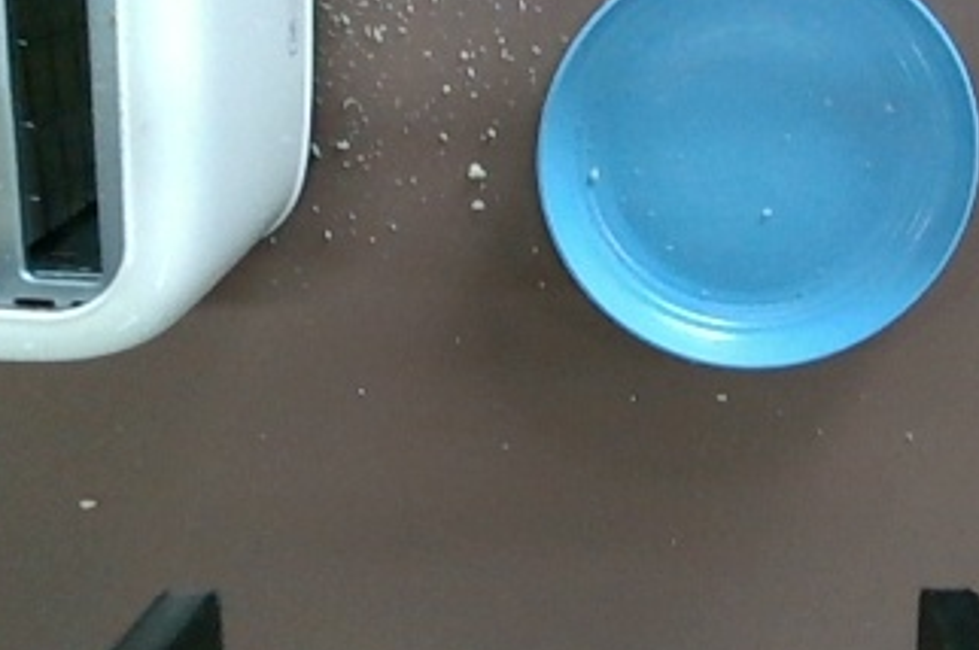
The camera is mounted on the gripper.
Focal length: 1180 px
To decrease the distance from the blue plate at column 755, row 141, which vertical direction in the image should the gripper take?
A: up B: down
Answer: A
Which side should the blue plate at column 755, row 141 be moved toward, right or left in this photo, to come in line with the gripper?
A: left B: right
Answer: A
